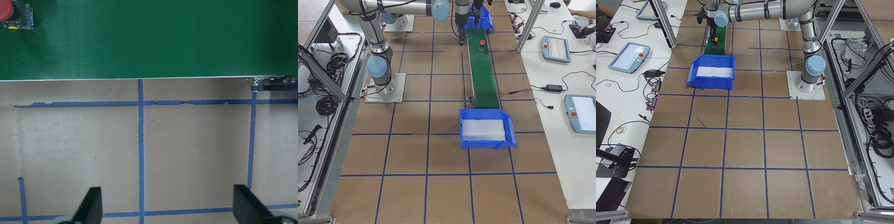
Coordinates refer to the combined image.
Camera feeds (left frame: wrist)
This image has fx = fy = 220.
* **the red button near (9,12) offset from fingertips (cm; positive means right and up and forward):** (-20.7, 17.9, 15.7)
